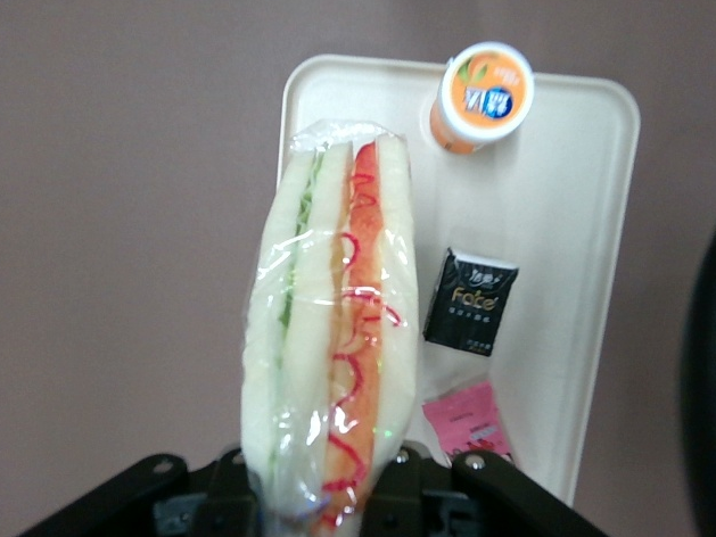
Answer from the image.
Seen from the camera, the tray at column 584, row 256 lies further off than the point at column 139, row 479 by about 240 millimeters.
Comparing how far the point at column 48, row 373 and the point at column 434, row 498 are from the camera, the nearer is the point at column 434, row 498.
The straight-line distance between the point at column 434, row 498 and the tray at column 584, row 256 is 301 millimeters.
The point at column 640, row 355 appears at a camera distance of 349 millimeters.
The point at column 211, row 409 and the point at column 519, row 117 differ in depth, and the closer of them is the point at column 519, row 117.
